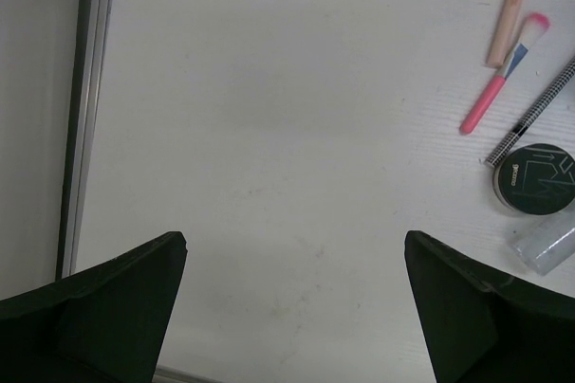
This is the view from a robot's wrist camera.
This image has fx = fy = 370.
What lateral correction lines the TCP up with the pink-handled brush seen at <536, 26> (mm)?

Right 217 mm

Still short of the pink-handled brush seen at <536, 26> after the jaws advance 600 mm straight ahead?

No

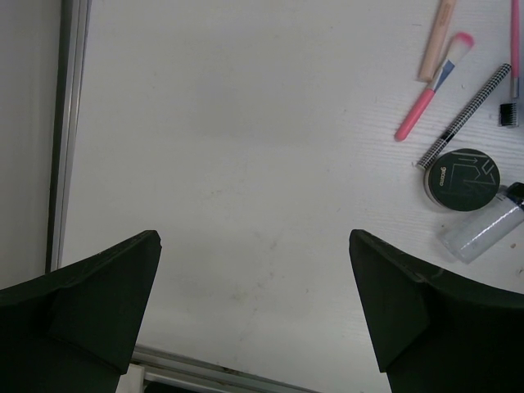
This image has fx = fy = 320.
What lateral correction lines the TCP up with the pink-handled brush seen at <463, 42> (mm)?

Right 213 mm

Still short of the pink-handled brush seen at <463, 42> after the jaws advance 100 mm straight ahead?

Yes

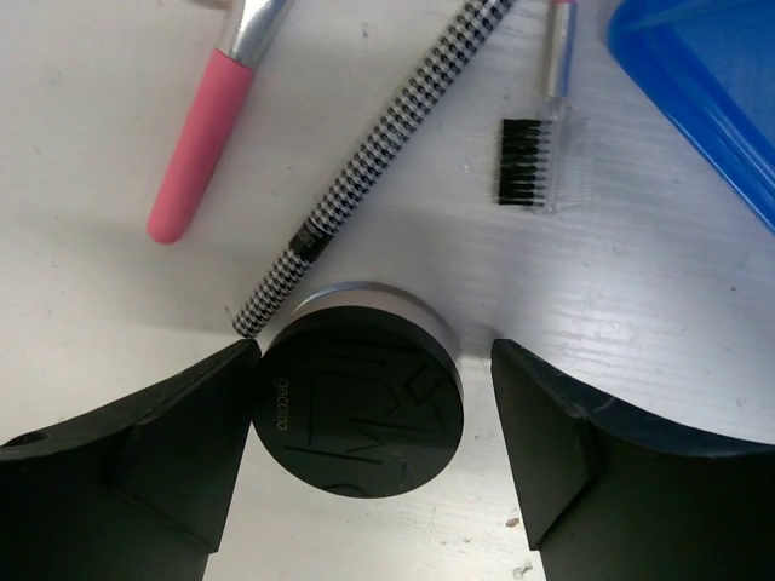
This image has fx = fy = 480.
What lateral correction lines the TCP up with the black round compact seen at <359, 398> (mm)?

Left 3 mm

Still short of the pink brush seen at <251, 24> after the jaws advance 100 mm straight ahead?

No

